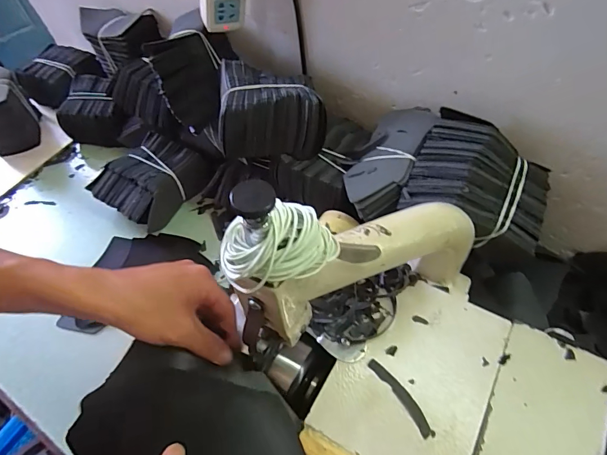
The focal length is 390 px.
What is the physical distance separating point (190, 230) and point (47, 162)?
0.339 m

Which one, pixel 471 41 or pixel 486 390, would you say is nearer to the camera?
pixel 486 390

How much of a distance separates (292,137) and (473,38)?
0.740 ft

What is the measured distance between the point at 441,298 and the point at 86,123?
26.45 inches

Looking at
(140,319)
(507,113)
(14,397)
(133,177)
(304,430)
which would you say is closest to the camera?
(140,319)

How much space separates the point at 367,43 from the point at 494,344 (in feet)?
1.233

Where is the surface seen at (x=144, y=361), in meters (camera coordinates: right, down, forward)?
(-0.135, 0.114, 0.333)

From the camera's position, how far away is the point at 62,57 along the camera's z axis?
0.800 metres

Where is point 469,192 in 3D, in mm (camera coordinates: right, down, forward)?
(166, -35, 389)

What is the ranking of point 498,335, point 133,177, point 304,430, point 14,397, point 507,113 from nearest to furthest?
point 304,430
point 498,335
point 507,113
point 14,397
point 133,177

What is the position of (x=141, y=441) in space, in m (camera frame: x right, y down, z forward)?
(-0.126, 0.166, 0.303)

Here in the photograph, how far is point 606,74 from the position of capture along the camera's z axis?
368 millimetres

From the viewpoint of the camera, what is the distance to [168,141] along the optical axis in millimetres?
649

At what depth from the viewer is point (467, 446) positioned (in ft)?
1.050

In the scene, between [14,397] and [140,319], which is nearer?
[140,319]

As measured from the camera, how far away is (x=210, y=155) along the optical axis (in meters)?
0.627

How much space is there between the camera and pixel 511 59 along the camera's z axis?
397 mm

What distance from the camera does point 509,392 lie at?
344mm

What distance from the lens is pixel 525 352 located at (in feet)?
1.194

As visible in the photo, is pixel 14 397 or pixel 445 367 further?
pixel 14 397

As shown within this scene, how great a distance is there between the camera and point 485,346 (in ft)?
1.206

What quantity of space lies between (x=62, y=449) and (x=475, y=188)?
56.6 cm

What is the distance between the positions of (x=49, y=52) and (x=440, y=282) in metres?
0.895
